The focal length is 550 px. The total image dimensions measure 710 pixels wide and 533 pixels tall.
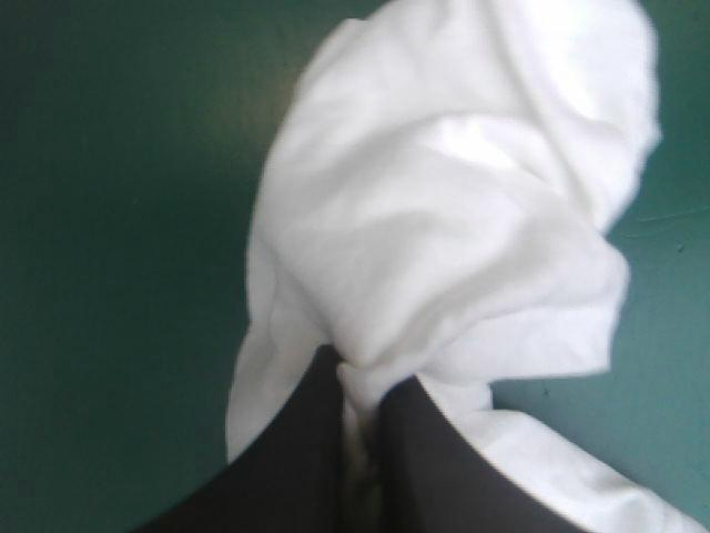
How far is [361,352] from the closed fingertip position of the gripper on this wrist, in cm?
1.3

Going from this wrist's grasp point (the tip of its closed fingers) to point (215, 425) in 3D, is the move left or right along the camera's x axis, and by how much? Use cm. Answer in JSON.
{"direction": "left", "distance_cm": 5.2}

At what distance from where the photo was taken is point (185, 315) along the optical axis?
207mm

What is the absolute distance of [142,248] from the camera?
8.44 inches

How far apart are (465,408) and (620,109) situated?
0.12 meters

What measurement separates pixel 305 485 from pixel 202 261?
0.15 metres

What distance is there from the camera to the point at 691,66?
0.21m

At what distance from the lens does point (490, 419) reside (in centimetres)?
18.8

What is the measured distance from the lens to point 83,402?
0.21 meters

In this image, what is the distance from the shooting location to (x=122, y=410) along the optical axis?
0.21 metres

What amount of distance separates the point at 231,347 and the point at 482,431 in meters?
0.09

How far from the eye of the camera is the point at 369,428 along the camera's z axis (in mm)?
101

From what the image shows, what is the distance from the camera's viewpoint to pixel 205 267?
21.0cm

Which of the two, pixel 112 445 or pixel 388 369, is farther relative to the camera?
pixel 112 445

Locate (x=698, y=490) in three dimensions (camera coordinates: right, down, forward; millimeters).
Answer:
(115, 83, 184)

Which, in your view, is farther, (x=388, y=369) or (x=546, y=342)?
(x=546, y=342)

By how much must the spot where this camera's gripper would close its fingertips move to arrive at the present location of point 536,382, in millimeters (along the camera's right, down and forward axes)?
(63, 18, 72)

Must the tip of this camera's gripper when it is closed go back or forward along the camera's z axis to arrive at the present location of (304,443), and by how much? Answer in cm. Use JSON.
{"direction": "back", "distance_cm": 4.2}

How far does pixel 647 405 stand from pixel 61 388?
0.21 meters

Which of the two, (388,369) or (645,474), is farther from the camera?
(645,474)

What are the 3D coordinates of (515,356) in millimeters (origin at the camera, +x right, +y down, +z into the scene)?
(56, 40, 192)

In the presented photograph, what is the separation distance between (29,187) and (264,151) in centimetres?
9.7

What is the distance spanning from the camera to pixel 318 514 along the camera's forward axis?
0.203 ft

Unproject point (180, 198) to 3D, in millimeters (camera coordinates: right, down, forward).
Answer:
(-68, -17, 216)

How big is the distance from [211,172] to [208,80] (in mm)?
39
